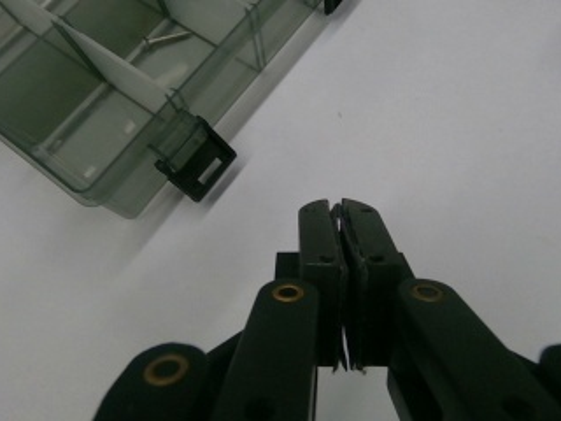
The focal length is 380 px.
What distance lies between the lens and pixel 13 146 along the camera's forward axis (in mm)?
142

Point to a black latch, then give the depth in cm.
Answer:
[197,162], 15.8 cm

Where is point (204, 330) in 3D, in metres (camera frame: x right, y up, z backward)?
(-0.031, -0.049, -0.155)

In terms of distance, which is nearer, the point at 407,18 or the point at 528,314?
the point at 528,314

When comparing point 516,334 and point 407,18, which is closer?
point 516,334

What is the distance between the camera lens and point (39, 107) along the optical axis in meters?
0.168

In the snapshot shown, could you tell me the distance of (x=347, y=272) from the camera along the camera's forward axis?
0.265 feet

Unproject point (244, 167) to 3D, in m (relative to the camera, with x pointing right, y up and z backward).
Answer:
(-0.016, 0.020, -0.175)

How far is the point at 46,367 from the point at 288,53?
176 mm

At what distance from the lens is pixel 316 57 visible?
0.190 metres

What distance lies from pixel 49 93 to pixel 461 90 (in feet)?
0.619

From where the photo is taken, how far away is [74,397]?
0.494 feet

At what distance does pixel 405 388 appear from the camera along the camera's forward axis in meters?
0.070

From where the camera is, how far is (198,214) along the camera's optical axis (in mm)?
169

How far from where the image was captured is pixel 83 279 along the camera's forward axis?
164mm

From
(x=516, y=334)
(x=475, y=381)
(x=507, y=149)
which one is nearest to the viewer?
(x=475, y=381)

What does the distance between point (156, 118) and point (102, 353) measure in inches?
3.78
